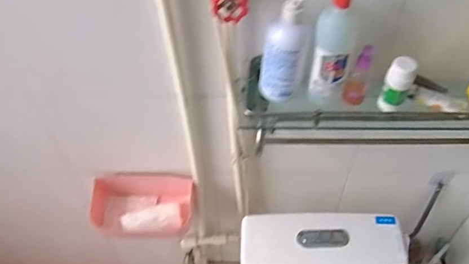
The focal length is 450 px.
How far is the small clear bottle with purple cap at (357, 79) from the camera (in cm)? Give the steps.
Edges: (365, 45), (350, 105)
True size ≈ 10.2 cm
Size in the image = √((365 − 350)² + (105 − 45)²) = 62 px
Depth = focal length × true size ÷ size in the image = 450 × 10.2 ÷ 62 = 74.0 cm
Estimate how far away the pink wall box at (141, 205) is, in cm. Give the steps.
Edges: (90, 205), (194, 205)
True size ≈ 25.6 cm
Size in the image = 194 − 90 = 104 px
Depth = focal length × true size ÷ size in the image = 450 × 25.6 ÷ 104 = 110.8 cm
